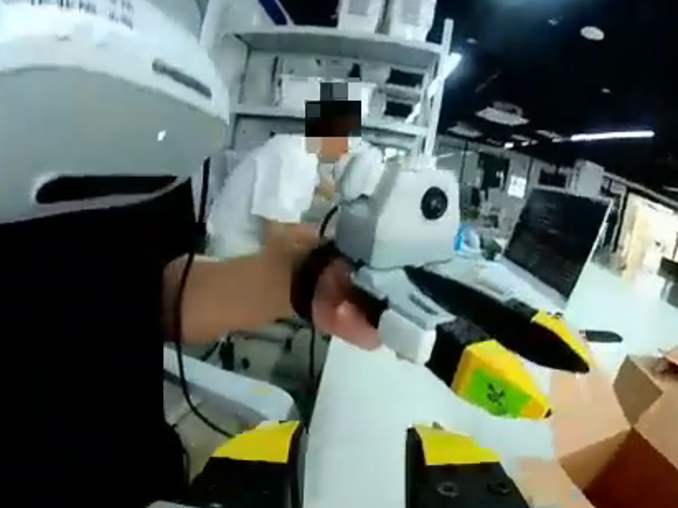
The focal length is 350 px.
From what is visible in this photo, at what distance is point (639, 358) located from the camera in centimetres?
27.5

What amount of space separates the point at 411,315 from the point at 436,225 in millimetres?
76

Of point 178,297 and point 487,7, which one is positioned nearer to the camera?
point 178,297

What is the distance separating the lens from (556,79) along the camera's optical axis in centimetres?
320.8

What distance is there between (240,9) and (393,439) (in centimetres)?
293.5

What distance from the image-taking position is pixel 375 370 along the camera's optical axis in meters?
0.385

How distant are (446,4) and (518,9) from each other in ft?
2.291

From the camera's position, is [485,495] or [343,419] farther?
[343,419]

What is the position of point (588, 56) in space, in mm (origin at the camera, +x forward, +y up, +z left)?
(2401, 2025, -2462)

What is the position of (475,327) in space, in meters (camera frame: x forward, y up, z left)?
(0.169, -0.038, -0.071)

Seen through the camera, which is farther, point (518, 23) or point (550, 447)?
point (518, 23)

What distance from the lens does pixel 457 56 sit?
136.11 inches

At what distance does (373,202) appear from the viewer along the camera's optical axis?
218mm

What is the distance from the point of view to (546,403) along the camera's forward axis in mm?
125

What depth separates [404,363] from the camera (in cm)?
40.5

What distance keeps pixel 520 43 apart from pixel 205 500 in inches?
159.06

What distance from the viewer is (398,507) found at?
20.1 cm

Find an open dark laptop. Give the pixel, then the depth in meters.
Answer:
[555, 243], 0.688 meters
